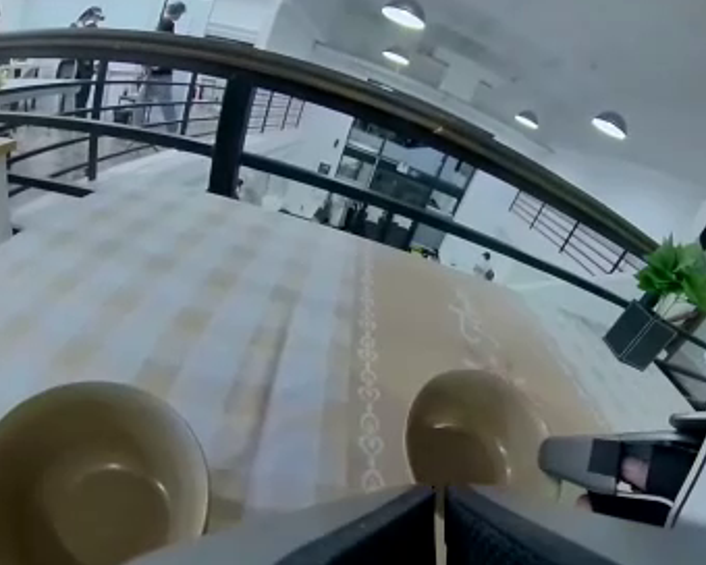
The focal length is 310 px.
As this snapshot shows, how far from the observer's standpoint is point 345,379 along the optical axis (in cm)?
28.6

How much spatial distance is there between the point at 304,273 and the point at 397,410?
0.232 m

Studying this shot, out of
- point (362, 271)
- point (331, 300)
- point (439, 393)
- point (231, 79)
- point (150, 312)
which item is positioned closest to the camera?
point (439, 393)

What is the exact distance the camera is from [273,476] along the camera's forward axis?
0.625 feet

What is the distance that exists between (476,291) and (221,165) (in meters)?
0.639

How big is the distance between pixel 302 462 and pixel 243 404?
6.5cm

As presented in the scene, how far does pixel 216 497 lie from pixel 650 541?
8.53 inches

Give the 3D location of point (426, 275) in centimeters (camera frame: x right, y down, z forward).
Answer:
(12.9, -1.5, 55.1)

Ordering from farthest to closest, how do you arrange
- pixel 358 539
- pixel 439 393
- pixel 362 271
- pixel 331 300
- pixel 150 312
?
pixel 362 271 > pixel 331 300 > pixel 150 312 > pixel 439 393 > pixel 358 539

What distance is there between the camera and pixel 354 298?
1.359 feet

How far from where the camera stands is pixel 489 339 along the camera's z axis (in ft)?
1.385

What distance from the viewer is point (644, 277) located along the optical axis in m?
0.383

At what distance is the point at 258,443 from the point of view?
21.0cm

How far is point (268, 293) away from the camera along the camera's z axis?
0.369 metres

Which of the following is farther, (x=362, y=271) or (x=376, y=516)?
(x=362, y=271)

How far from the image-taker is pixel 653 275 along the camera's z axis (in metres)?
0.370

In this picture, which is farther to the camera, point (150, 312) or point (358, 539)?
point (150, 312)

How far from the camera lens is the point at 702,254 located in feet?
1.062

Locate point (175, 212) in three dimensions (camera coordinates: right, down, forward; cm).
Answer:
(-27.3, -10.9, 47.9)

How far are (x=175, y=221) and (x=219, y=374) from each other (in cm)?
30.0

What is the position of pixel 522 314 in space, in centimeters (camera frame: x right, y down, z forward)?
(32.2, 5.6, 54.0)

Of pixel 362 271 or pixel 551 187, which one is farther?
pixel 551 187

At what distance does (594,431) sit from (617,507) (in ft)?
0.841
